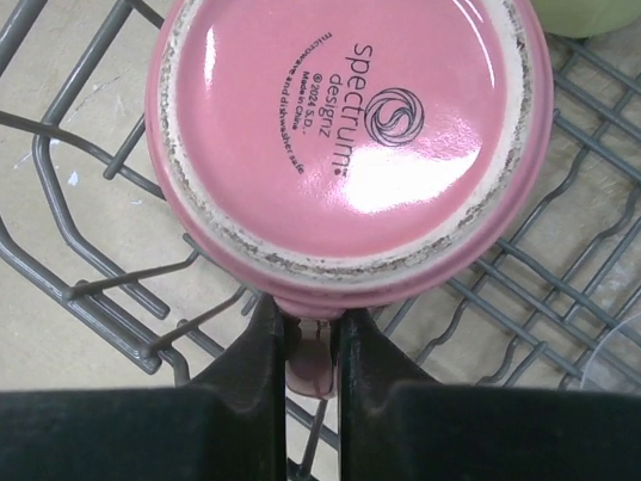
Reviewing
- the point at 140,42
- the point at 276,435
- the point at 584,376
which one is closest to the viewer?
the point at 276,435

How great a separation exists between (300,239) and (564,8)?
0.498ft

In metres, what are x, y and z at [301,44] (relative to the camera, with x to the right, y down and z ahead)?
(-0.004, -0.043, 0.102)

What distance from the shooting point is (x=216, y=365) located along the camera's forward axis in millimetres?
86

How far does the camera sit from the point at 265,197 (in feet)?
0.330

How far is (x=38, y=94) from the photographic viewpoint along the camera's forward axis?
24.3cm

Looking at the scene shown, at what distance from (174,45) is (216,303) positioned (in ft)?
0.513

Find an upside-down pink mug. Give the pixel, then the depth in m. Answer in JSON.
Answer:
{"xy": [345, 111], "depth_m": 0.101}

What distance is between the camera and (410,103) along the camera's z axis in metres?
0.100

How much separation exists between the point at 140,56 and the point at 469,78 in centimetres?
19.3

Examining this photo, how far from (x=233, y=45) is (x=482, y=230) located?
0.067 meters

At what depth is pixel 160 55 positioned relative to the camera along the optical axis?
0.103 meters

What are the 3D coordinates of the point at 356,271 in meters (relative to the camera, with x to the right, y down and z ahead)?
(0.007, 0.006, 0.097)

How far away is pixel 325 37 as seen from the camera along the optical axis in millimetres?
102

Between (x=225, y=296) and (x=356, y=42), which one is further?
(x=225, y=296)

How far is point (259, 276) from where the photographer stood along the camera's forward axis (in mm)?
100

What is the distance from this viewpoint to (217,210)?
0.327 ft

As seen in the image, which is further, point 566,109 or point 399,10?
point 566,109
